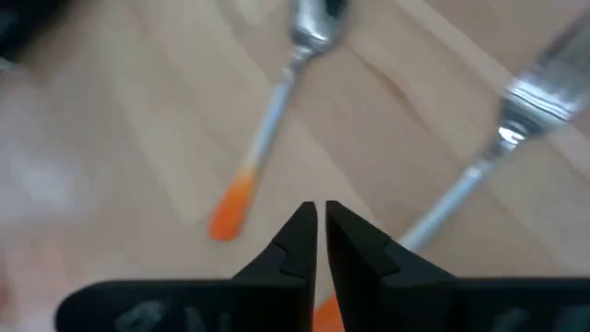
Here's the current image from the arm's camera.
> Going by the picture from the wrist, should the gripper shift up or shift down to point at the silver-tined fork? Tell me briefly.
Nudge it up.
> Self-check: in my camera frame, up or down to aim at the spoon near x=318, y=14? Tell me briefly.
Up, in the camera frame.
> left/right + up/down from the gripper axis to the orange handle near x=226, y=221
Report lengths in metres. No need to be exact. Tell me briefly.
Roughly 0.05 m to the left and 0.03 m down.
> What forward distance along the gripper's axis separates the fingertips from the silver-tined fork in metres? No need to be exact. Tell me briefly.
Roughly 0.03 m.
